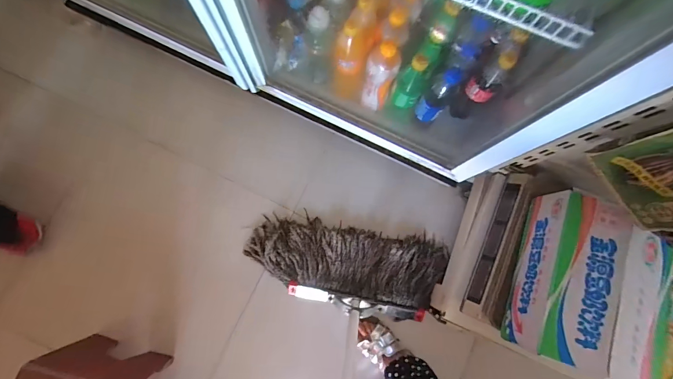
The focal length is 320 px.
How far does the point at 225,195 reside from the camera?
106.1 cm

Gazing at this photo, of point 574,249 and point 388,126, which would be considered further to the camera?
point 388,126

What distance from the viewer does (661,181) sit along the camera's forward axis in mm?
417

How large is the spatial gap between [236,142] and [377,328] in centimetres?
71.1

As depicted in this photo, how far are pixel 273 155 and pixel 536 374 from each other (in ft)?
3.892

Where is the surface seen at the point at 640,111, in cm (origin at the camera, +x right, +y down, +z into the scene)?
(40.4, -10.4, 43.0)

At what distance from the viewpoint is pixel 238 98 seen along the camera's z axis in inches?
40.77

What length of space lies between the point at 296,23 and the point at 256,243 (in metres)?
0.575

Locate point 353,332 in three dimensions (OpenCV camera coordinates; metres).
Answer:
(0.040, 0.336, 0.756)

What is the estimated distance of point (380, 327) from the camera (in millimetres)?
874

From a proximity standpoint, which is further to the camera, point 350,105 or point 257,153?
point 257,153

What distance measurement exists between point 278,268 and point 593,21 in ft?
2.615

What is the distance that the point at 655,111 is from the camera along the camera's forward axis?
0.422m

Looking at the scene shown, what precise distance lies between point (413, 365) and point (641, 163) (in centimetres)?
63.3

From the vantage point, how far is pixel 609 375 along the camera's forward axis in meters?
0.508

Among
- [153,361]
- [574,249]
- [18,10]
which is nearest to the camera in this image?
[574,249]

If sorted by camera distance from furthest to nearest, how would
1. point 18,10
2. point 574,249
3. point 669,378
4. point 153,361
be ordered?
point 18,10 > point 153,361 > point 669,378 > point 574,249

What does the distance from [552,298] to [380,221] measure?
48.2 centimetres

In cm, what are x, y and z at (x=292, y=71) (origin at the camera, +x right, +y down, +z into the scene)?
(-11.3, -30.1, 82.4)

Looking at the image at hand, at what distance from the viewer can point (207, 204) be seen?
1.064m

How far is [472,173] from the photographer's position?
743mm

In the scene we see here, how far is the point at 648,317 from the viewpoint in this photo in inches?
21.53

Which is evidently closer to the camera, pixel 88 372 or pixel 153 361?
pixel 88 372
